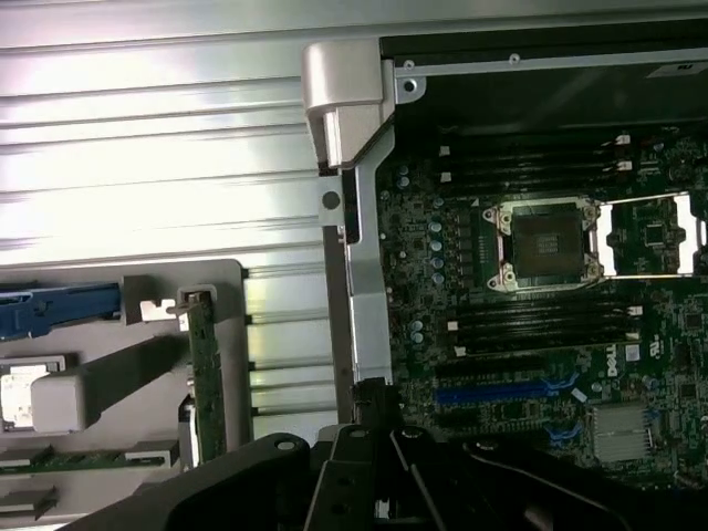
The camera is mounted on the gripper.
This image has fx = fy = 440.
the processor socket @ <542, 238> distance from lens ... 14.0 inches
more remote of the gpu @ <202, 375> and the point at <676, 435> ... the point at <676, 435>
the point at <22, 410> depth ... 13.8 inches
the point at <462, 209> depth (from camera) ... 14.0 inches
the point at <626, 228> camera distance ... 14.1 inches
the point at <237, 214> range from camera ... 14.5 inches
